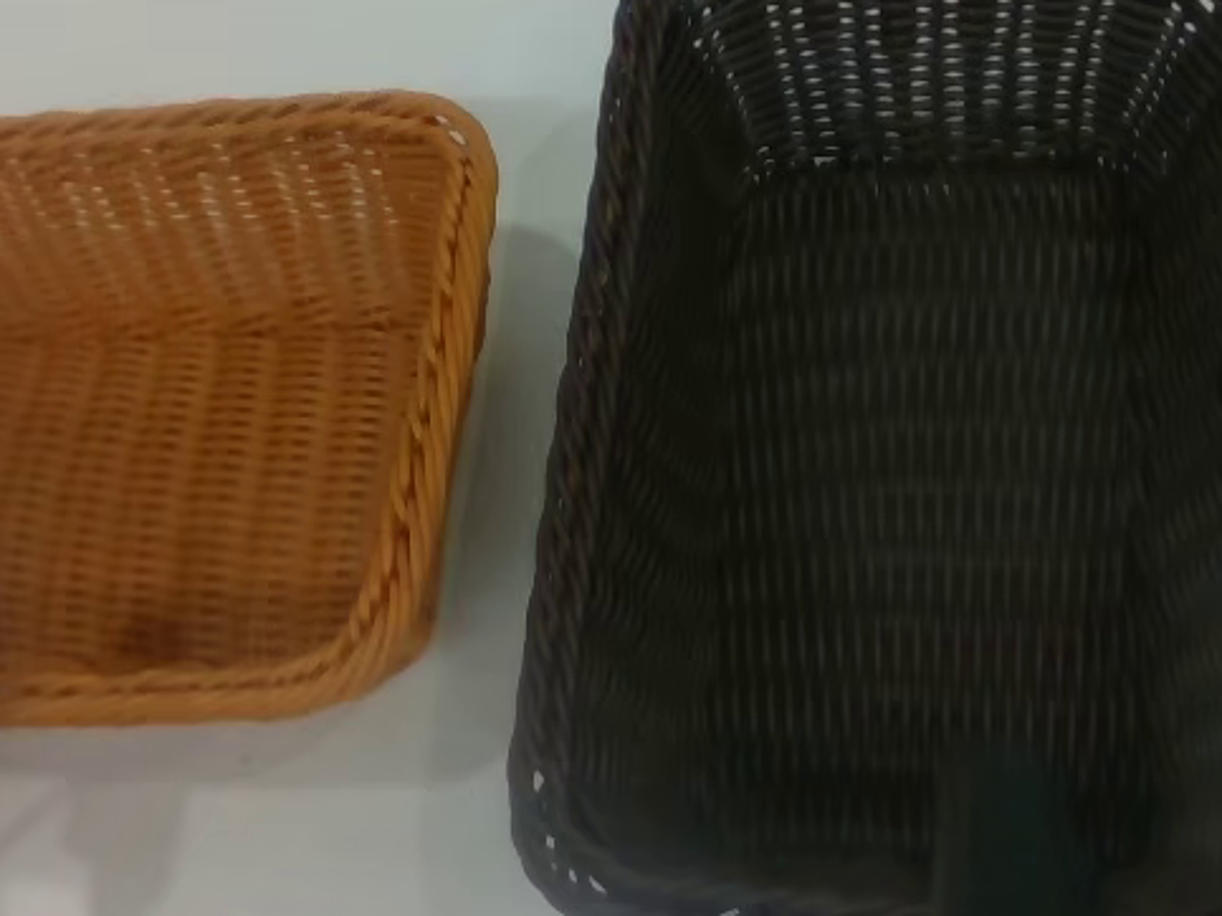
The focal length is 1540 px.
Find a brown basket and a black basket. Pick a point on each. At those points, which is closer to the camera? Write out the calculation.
Brown basket: at (193, 322), depth ≈ 55.6 cm
Black basket: at (952, 449), depth ≈ 48.6 cm
Compare the depths: 48.6 < 55.6
Closer: black basket
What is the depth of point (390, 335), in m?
0.543
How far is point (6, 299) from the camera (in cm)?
55.2
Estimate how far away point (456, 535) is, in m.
0.522
